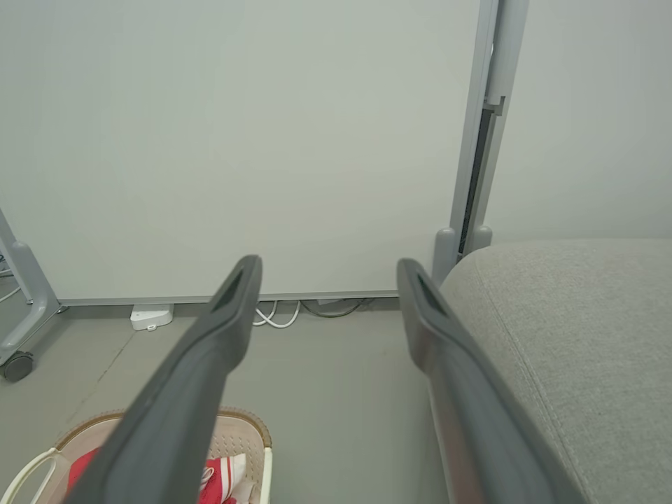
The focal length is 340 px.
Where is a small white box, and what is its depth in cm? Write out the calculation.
Position in the image: (152, 316)
Edges: (130, 318), (172, 317)
Size in the image = √((172 - 130)² + (318 - 317)²) = 42 px
Actual size ≈ 9.9 cm
Depth = focal length × actual size / size in the image = 340 × 9.9 / 42 = 80.1 cm
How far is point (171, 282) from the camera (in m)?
0.795
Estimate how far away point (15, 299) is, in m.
0.961
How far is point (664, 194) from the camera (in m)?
0.678
